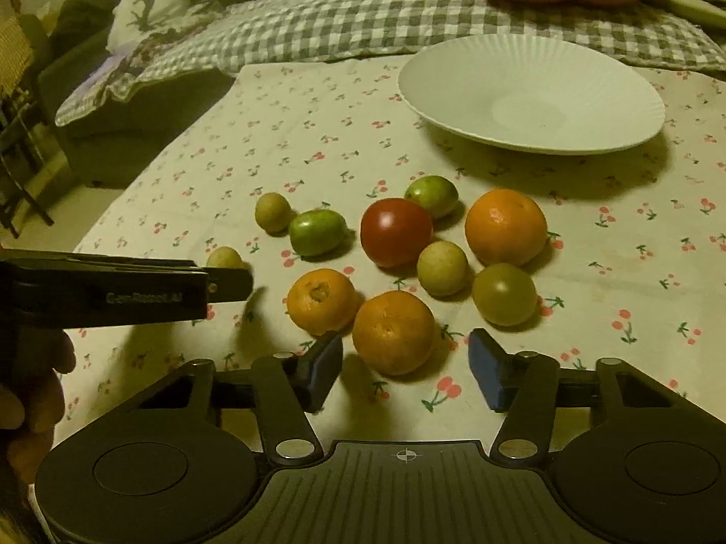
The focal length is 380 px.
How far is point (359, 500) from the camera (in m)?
0.046
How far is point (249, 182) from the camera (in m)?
0.292
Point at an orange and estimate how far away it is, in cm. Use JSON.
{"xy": [507, 229], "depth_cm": 17.8}
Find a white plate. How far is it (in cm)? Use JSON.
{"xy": [529, 93], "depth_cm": 30.8}
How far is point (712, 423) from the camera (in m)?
0.051
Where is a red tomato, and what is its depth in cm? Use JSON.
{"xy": [397, 229], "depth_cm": 18.9}
